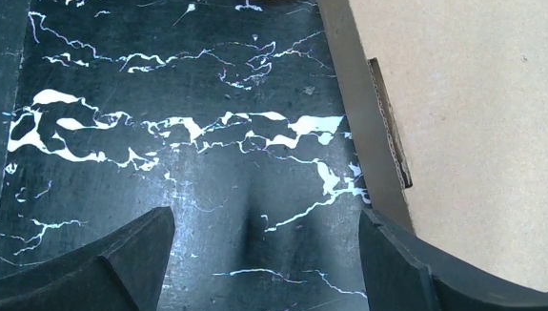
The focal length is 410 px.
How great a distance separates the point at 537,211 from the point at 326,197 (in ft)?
0.35

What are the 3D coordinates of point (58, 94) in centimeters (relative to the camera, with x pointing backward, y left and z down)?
(-24.9, 12.8, -3.6)

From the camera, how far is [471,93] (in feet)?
0.60

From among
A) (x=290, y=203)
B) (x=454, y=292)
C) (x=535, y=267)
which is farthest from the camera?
(x=290, y=203)

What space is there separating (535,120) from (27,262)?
10.91 inches

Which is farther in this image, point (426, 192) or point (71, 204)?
point (71, 204)

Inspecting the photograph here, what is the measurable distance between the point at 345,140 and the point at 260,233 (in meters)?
0.07

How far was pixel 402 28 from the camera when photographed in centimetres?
18.5

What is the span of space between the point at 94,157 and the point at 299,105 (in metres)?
0.12

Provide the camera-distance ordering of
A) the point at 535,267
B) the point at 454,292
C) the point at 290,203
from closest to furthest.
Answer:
the point at 454,292 → the point at 535,267 → the point at 290,203

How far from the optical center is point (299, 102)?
247 millimetres

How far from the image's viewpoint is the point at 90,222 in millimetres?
241

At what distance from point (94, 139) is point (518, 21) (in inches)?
9.09

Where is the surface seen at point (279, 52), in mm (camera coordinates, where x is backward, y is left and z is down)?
(-250, -4, -61)

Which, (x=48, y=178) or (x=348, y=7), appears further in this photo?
(x=48, y=178)

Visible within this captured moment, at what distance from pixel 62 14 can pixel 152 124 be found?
0.09m

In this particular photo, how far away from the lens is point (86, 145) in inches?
9.67

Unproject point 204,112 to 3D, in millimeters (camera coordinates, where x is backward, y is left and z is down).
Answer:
(-247, 41, -25)

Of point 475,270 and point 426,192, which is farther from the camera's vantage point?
point 426,192

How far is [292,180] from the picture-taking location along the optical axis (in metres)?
0.24

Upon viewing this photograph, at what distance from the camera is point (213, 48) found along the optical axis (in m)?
0.25

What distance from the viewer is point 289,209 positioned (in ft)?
0.79

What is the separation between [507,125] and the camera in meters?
0.18
